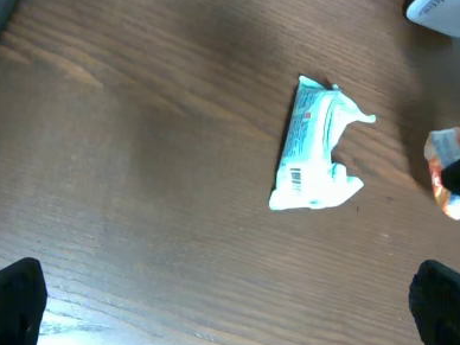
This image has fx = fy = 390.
the barcode axial distance ahead of gripper - 22 cm
the barcode left/right from fingers - right 6 cm
